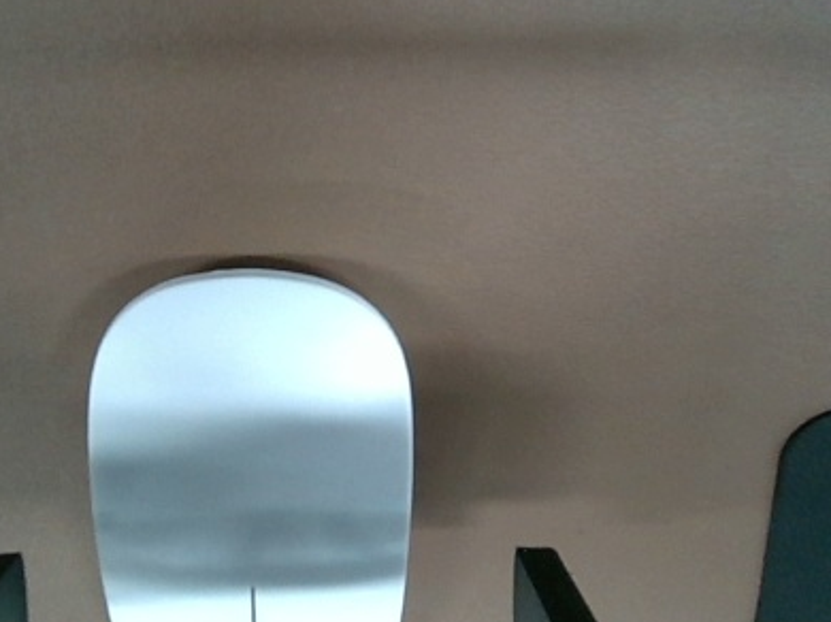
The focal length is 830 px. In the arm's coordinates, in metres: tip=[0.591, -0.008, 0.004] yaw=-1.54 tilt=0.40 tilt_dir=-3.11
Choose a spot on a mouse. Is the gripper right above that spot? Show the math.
Mouse: pixel (252, 490)
Going straight down, the gripper lands at: (274, 562)
Offset right in the image ≈ -0.003 m
Offset up in the image ≈ 0.018 m
Image right, in the arm's axes = (cos(yaw), sin(yaw)) = (cos(-1.54), sin(-1.54)) = (0.031, -1.000)
Image up, in the arm's axes = (-sin(yaw), cos(yaw)) = (1.000, 0.031)
Move = offset right * image right + offset up * image up = -0.003 * (0.031, -1.000) + 0.018 * (1.000, 0.031) = (0.018, 0.004) m
New position = tip + move = (0.591, -0.008) + (0.018, 0.004) = (0.609, -0.004) m
Length of the move = sqrt(0.018^2 + 0.004^2) = 0.018 m
Lined up (within 0.02 m)? 0.018 < 0.02, so yes
